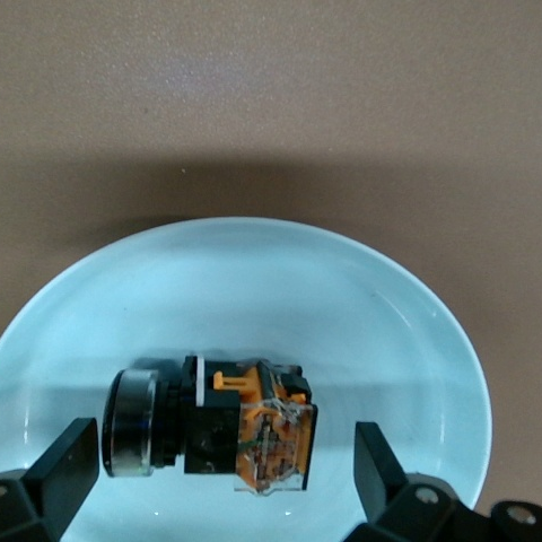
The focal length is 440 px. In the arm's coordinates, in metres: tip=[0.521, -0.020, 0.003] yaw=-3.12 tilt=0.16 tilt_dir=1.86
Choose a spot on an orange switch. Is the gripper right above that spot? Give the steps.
Orange switch: pixel (211, 425)
Spot straight below the gripper: (230, 431)
Gap right in the picture ~ -0.006 m
Gap up in the picture ~ 0.018 m
Picture right, in the arm's axes = (cos(yaw), sin(yaw)) = (cos(-3.12), sin(-3.12)) = (-1.000, -0.022)
Picture up, in the arm's axes = (-sin(yaw), cos(yaw)) = (0.022, -1.000)
Move = gap right * picture right + gap up * picture up = -0.006 * (-1.000, -0.022) + 0.018 * (0.022, -1.000) = (0.006, -0.018) m
New position = tip + move = (0.521, -0.020) + (0.006, -0.018) = (0.527, -0.038) m
Distance to move = sqrt(0.006**2 + (-0.018)**2) = 0.019 m
Lined up (within 0.02 m)? 0.019 < 0.02, so yes
